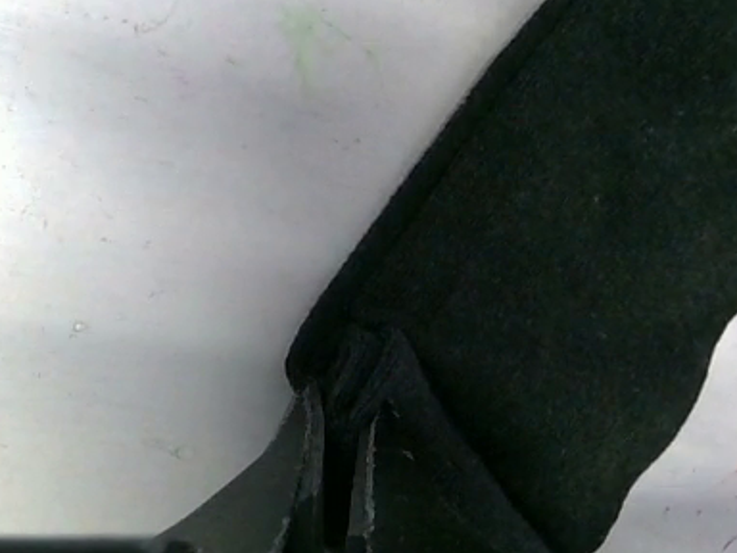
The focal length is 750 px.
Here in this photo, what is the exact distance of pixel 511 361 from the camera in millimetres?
167

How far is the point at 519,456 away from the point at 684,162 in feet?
0.250

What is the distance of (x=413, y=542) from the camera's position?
76mm

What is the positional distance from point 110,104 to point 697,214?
0.126m

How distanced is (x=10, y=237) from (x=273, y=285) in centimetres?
4.8

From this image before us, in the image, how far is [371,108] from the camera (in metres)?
0.145

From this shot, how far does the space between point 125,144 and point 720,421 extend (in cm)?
17.0

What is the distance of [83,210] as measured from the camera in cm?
13.5

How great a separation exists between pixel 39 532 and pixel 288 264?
0.248 feet

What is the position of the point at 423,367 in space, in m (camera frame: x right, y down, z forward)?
(0.012, 0.020, 0.161)

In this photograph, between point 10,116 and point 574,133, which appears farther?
point 574,133

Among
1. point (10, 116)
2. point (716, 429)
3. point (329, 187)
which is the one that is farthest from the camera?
point (716, 429)

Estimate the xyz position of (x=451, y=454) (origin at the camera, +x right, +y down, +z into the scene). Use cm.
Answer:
(1.9, 4.0, 16.7)

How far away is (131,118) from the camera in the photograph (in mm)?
132

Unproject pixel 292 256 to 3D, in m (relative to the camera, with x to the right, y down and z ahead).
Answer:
(-0.015, -0.004, 0.150)

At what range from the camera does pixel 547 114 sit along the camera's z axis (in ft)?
0.505

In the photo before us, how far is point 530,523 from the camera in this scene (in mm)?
184

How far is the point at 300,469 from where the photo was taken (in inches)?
3.96

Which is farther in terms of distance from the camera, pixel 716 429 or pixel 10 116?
pixel 716 429

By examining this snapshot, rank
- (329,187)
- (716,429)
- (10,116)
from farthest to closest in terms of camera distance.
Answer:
(716,429) → (329,187) → (10,116)

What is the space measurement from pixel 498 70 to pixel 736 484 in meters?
0.147

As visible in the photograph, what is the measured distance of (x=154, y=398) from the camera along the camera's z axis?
0.150m
